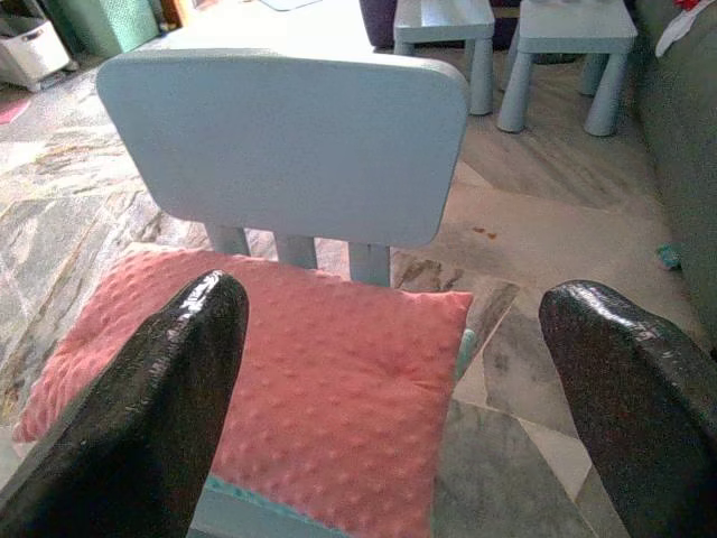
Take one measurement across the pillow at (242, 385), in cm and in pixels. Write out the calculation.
Physical size ≈ 21.4 cm
Edge pixels: (224, 479), (267, 261)
Size in pixels = √((267 − 224)² + (479 − 261)²) = 222 px
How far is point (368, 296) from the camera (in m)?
0.454
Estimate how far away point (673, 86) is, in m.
0.978
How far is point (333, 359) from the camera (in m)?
0.401
